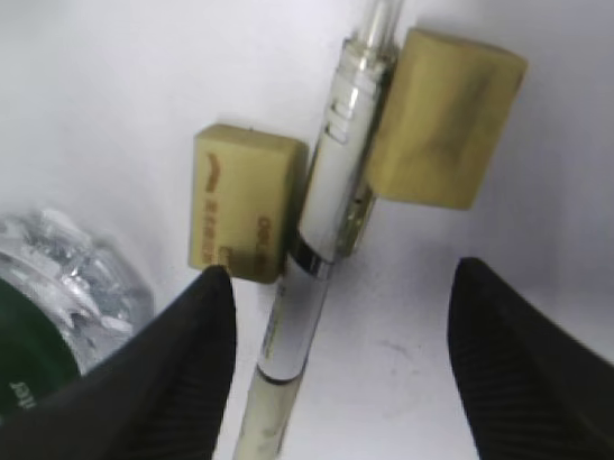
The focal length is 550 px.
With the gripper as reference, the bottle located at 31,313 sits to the left.
